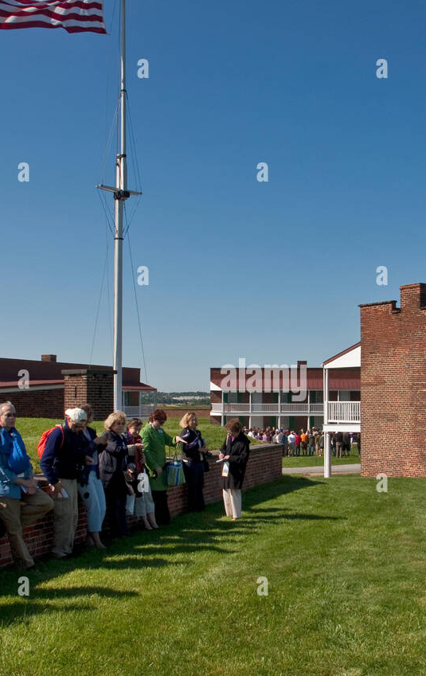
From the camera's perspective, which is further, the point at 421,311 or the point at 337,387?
the point at 337,387

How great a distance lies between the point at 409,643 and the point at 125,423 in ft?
19.7

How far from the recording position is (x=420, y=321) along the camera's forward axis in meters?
29.1

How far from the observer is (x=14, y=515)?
7829 millimetres

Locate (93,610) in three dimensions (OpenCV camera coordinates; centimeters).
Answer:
(-104, 235, 628)

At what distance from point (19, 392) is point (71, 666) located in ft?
77.2

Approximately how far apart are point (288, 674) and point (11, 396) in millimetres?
23753

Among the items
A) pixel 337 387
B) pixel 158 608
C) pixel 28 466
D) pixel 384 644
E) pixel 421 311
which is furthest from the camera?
pixel 337 387

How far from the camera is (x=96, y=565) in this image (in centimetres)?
816

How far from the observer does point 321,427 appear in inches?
2115

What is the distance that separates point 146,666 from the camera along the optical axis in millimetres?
4924

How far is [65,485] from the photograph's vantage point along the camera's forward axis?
28.6ft

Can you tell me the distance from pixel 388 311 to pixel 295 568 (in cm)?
2324

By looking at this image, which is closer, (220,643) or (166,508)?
(220,643)

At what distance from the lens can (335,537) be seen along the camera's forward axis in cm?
1025

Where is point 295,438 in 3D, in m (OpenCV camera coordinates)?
(4.94, 6.00, 43.69)

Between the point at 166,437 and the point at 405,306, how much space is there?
20019mm

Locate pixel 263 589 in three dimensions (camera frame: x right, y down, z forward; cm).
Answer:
(48, 244, 697)

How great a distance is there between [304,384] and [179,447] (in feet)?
146

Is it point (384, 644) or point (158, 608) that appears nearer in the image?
point (384, 644)

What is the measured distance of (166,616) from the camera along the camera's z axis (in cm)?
611

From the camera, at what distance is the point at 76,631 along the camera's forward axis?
5663 mm

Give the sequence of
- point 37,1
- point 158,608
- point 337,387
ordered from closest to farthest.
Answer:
1. point 158,608
2. point 37,1
3. point 337,387
